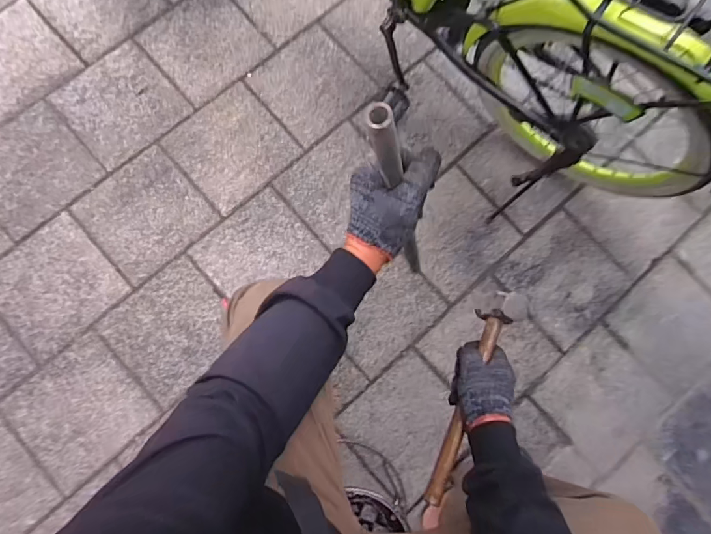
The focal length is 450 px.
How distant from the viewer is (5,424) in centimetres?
92.5

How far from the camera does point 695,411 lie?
103.2cm

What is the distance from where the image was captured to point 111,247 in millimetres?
1009

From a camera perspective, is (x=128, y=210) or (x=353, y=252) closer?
(x=353, y=252)

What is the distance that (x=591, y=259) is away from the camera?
1.087 meters

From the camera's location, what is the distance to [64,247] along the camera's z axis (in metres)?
1.004

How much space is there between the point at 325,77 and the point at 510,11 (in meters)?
0.517

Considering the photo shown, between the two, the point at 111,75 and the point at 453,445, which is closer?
the point at 453,445

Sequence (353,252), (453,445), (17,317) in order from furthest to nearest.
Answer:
(17,317), (453,445), (353,252)

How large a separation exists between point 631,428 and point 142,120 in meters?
1.324

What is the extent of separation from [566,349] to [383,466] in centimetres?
49.4

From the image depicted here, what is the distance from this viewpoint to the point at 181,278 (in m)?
1.009

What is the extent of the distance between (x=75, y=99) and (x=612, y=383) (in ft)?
4.642

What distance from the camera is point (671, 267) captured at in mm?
1106

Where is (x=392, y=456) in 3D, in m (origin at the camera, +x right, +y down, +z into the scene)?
(0.080, 0.407, 0.965)

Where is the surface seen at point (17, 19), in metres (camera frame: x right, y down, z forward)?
(-0.822, -0.600, 1.106)

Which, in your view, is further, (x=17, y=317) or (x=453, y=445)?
(x=17, y=317)

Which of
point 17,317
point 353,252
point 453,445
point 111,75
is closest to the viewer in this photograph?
point 353,252

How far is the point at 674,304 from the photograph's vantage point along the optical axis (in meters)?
1.055

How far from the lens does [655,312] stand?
105.6 cm

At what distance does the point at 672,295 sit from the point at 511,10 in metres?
0.795

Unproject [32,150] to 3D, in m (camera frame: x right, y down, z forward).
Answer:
(-0.743, -0.267, 1.043)

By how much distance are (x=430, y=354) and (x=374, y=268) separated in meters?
0.572
